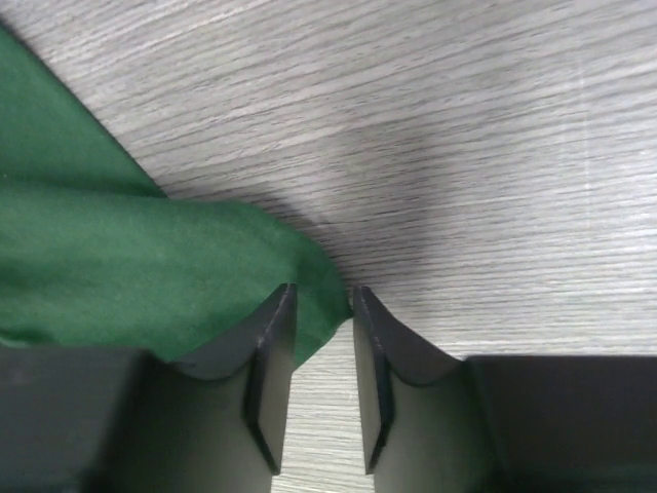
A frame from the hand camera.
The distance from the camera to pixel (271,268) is 15.6 cm.
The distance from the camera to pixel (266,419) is 8.2 cm.
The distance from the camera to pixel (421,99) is 12.4 cm.
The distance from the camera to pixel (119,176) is 17.0 cm.
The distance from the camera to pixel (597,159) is 11.5 cm.
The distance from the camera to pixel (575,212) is 12.2 cm.
